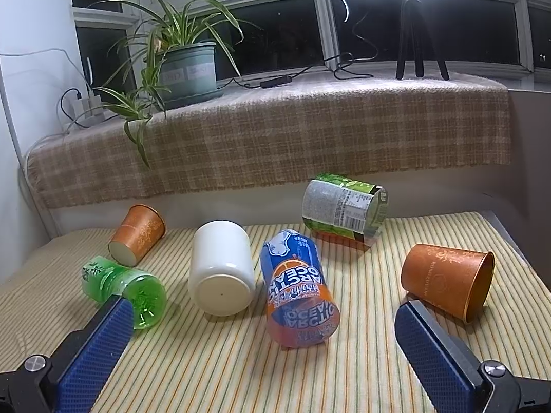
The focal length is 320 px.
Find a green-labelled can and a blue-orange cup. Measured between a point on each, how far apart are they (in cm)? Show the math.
Green-labelled can: pixel (344, 209), depth ≈ 38.5 cm
Blue-orange cup: pixel (298, 296), depth ≈ 25.7 cm
Difference across the image ≈ 10.2 cm
Depth difference = 38.5 - 25.7 = 12.8 cm
Straight-line distance = √(difference across the image² + depth difference²) = √(10.2² + 12.8²) = 16.4 cm
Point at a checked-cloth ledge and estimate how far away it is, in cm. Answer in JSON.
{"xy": [311, 137], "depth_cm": 45.3}
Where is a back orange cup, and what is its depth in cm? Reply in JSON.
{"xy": [136, 234], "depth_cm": 45.2}
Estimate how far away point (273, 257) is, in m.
0.322
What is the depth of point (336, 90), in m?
0.442
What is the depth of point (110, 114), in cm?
78.4
